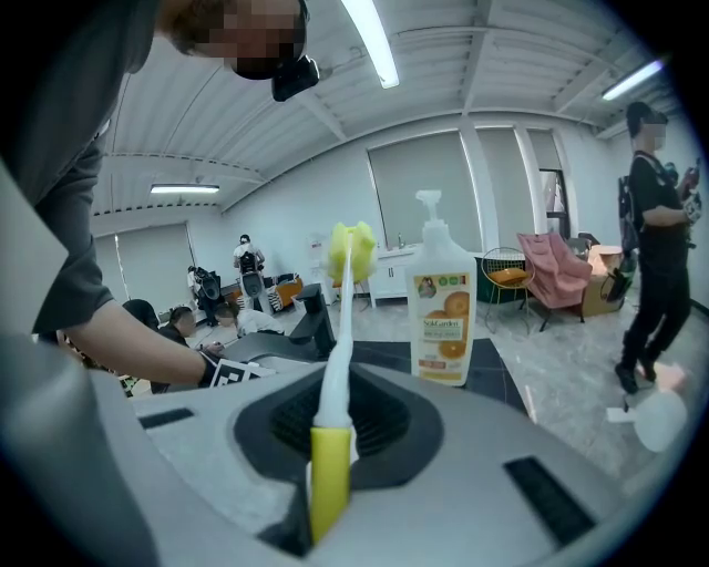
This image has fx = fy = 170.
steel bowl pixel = no steel bowl in this image
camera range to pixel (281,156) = 253 centimetres
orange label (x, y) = (441,305)
